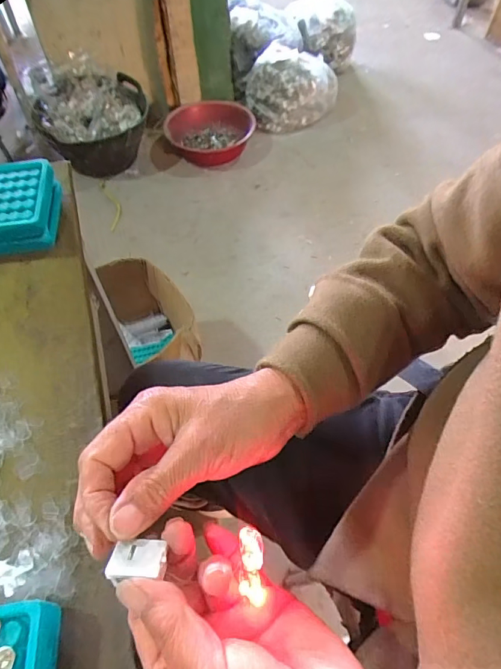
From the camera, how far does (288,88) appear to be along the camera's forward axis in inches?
65.10

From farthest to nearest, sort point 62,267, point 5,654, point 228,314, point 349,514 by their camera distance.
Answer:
point 228,314 > point 62,267 > point 349,514 > point 5,654

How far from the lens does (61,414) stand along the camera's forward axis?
31.5cm

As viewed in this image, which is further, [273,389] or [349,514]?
[349,514]

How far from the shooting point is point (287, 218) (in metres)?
1.50

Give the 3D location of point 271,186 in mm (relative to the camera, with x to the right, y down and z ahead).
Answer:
(77, -547, 1566)

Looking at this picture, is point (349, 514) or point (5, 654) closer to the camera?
point (5, 654)

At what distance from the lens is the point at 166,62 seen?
5.090 ft

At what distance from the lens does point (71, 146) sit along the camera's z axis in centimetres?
142.4

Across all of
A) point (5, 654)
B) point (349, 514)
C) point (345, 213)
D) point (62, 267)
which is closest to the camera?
point (5, 654)

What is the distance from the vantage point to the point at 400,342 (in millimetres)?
304

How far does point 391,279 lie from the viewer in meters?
0.31

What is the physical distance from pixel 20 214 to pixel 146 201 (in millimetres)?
1258

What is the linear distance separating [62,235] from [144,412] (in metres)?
0.27

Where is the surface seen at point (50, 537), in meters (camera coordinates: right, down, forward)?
(-0.126, 0.128, 0.266)

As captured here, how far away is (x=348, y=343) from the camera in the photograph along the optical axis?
275mm

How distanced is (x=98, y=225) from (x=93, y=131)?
0.38 metres

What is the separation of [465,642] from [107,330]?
542mm

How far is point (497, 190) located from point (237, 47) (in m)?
1.83

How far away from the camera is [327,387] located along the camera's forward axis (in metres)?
0.26

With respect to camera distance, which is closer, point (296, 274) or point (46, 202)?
point (46, 202)

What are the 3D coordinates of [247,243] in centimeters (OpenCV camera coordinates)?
(-1.1, -30.7, 142.4)

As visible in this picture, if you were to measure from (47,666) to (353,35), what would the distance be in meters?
2.51
